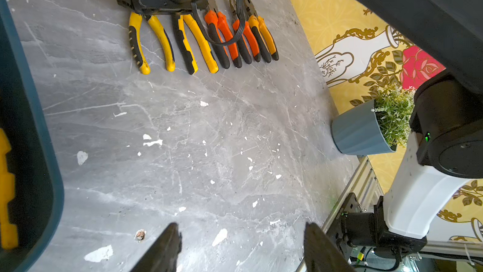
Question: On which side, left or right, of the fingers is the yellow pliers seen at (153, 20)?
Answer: Left

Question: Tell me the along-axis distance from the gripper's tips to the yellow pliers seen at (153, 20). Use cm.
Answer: Approx. 26.2 centimetres

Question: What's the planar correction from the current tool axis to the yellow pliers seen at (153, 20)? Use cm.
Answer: Left by 12.5 centimetres; up by 7.1 centimetres

